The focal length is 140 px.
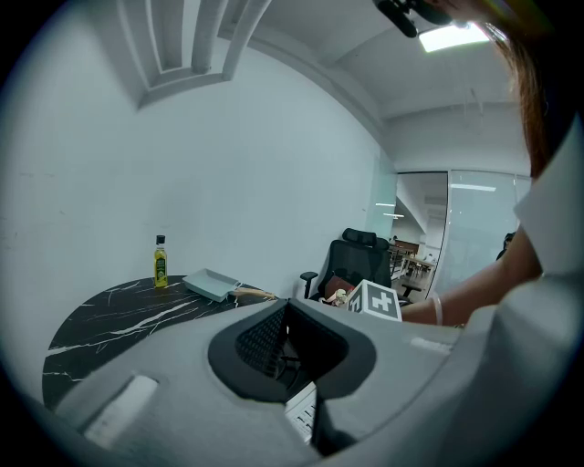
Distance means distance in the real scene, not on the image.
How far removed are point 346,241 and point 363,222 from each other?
54.1cm

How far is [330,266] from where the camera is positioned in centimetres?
133.8

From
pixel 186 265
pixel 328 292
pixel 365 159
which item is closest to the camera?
pixel 186 265

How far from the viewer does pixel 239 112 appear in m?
0.761

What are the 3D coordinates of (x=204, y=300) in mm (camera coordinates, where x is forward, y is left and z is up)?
(444, 319, -264)

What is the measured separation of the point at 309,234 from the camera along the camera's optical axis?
1.250m

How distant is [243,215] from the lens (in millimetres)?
914

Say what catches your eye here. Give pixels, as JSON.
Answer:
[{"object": "bottle", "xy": [160, 263]}]

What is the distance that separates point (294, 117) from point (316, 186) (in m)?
0.646

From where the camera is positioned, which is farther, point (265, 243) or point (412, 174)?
point (412, 174)

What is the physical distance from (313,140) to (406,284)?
193.1 cm

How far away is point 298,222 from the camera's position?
116.4 centimetres

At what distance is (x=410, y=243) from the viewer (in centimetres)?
361.0

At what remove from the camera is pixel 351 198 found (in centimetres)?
152.2

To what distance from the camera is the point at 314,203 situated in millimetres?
1224

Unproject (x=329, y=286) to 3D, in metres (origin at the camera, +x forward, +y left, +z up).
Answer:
(1.168, -0.368, -0.504)

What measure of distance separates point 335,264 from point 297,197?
77.3 centimetres

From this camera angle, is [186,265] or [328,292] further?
[328,292]
